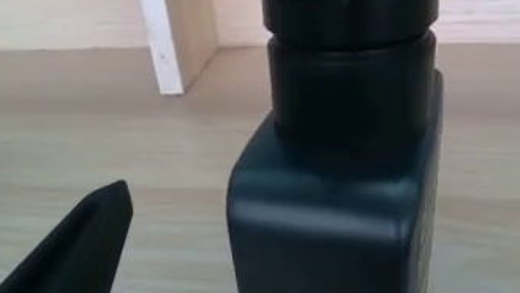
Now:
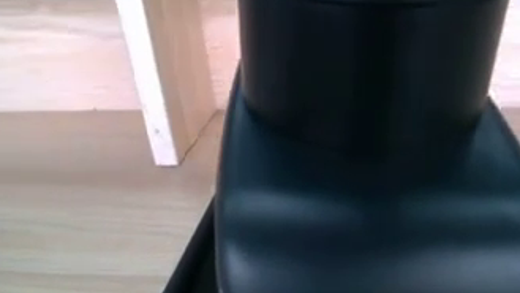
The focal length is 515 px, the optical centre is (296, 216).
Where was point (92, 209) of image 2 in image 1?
[99, 132]
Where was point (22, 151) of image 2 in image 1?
[25, 83]
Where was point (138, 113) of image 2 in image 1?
[143, 48]
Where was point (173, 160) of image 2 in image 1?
[178, 89]
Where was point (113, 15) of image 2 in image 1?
out of view
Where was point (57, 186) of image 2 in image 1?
[62, 113]
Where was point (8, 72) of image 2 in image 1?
[8, 7]
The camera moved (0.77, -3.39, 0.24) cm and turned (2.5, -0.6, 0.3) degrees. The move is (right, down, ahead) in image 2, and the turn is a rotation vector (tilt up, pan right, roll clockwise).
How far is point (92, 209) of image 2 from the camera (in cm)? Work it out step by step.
Same point in image 1: (99, 132)
Lens distortion: small
Corrected for the turn = (99, 132) rotated by (-2.5, 0.6, -0.3) degrees = (106, 156)
Disparity in y = 156 - 209 = -53 px
Pixels from centre = 156 - 216 = -60 px
Depth = (focal length × move down - pixels from centre × move ahead) / disparity = (515 × (-3.39) - (-60) × 0.24) / (-53) = (-1745.85 - (-14.4)) / (-53) = -1731.45 / (-53) = 32.7 cm
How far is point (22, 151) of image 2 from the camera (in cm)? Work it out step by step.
Same point in image 1: (25, 83)
Lens distortion: small
Corrected for the turn = (25, 83) rotated by (-2.5, 0.6, -0.3) degrees = (34, 109)
Disparity in y = 109 - 151 = -42 px
Pixels from centre = 109 - 216 = -107 px
Depth = (focal length × move down - pixels from centre × move ahead) / disparity = (515 × (-3.39) - (-107) × 0.24) / (-42) = (-1745.85 - (-25.68)) / (-42) = -1720.17 / (-42) = 41.0 cm
